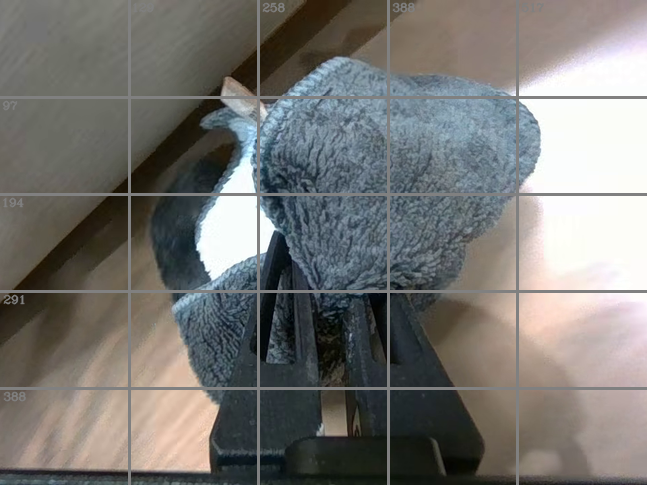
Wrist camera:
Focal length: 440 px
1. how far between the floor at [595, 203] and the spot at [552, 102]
30 mm
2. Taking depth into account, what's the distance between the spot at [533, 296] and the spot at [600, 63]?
64 mm
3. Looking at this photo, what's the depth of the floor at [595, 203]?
119 mm
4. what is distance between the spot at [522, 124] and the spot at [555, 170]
30 mm
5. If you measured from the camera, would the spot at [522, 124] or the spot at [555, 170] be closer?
The spot at [522, 124]
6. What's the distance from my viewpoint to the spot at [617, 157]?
117 mm
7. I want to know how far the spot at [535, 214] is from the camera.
128 mm
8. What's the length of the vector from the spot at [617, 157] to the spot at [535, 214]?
23 mm
